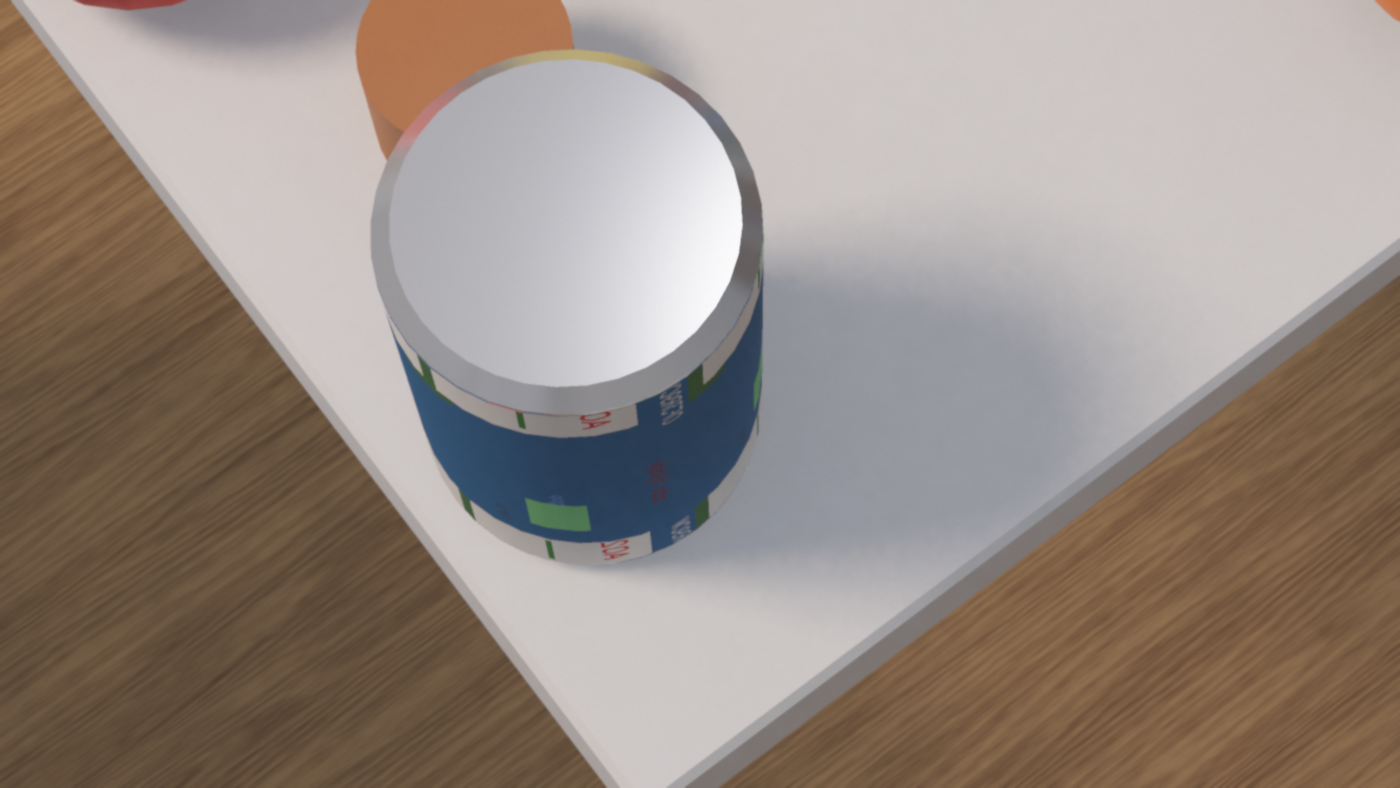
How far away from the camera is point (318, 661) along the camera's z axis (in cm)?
146.2

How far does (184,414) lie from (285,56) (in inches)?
32.64

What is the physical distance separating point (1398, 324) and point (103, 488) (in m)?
0.650

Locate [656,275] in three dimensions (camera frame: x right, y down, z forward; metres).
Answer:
(-0.008, -0.022, 0.559)

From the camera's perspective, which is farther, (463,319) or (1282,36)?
(1282,36)

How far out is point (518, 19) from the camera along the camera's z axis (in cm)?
66.0

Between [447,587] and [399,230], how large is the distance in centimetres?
92.1

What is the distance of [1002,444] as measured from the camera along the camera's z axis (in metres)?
0.663

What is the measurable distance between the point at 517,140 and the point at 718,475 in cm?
9.8

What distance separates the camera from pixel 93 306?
5.001 ft

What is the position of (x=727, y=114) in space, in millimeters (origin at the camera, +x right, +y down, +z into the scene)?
(6, -64, 690)

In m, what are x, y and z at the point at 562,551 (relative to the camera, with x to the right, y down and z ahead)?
(-0.029, 0.034, 0.643)

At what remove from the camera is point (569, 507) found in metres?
0.611

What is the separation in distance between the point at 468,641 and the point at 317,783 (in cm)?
9.9

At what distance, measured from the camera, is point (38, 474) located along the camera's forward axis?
4.907ft

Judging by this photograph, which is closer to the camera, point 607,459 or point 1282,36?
point 607,459

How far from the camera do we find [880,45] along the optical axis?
0.695m

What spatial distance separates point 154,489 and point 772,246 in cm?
86.6

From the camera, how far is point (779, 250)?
67.9 centimetres

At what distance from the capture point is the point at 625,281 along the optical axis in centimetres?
55.9
